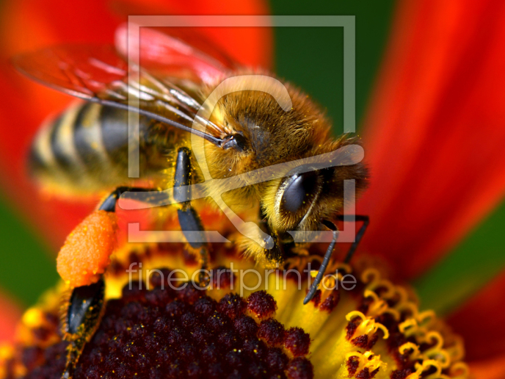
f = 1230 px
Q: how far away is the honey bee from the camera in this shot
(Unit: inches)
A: 1.8
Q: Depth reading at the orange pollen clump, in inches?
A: 1.7
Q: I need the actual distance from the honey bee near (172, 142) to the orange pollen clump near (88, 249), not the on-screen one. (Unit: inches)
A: 0.2
